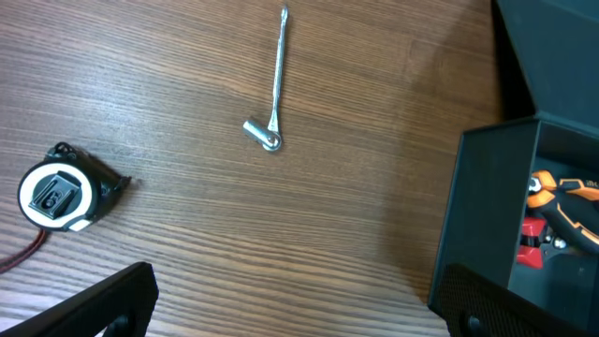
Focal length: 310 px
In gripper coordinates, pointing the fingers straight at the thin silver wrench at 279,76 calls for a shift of 1.8 centimeters left and 2.8 centimeters up.
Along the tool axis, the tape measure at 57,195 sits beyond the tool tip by 11.0 centimeters.
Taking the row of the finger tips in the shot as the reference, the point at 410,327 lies below it.
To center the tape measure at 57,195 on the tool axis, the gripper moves 17.0 centimeters left and 3.7 centimeters down.
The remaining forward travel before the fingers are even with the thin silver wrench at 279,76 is 20.8 centimeters.
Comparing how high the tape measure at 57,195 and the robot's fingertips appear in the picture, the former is higher.
